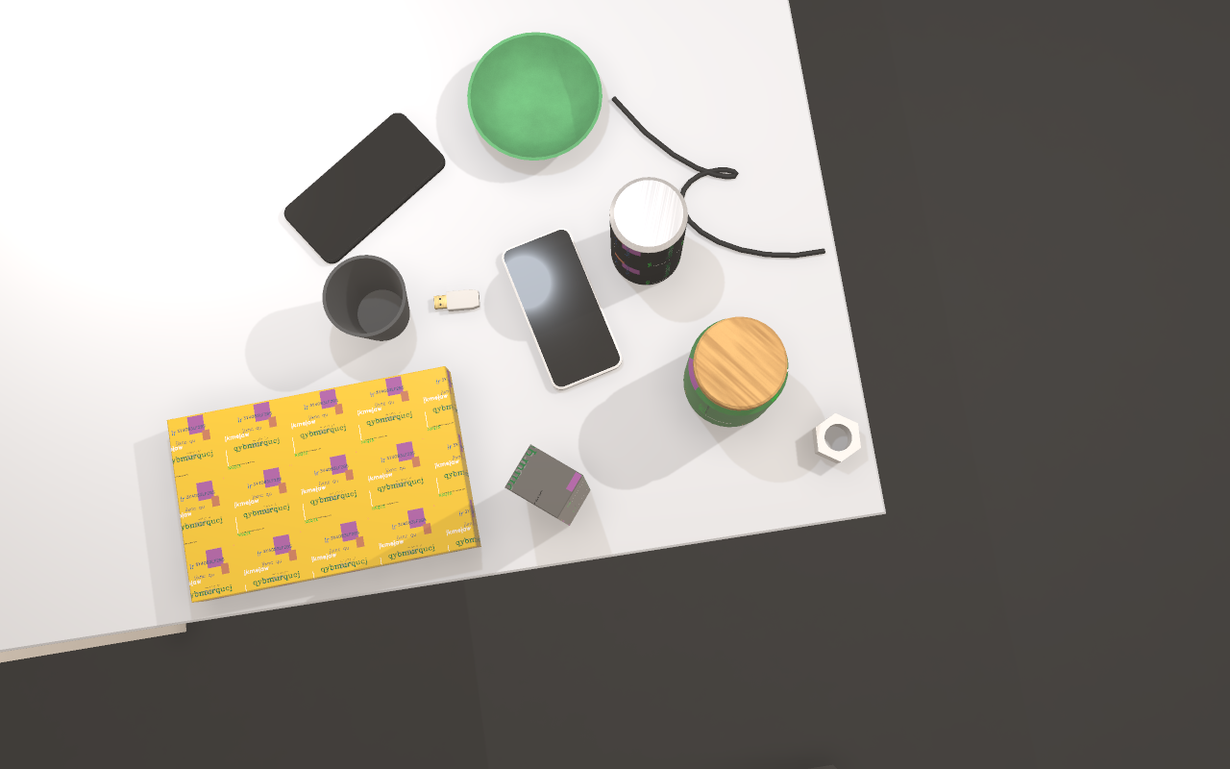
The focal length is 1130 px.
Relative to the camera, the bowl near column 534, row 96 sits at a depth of 1089 mm.
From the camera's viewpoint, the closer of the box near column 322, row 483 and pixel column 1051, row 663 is the box near column 322, row 483.
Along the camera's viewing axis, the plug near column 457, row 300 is 1054 mm out.
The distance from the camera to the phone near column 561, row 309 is 1053 mm.
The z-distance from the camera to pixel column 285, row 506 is 1001 mm.
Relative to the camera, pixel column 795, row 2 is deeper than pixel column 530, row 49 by 731 mm.
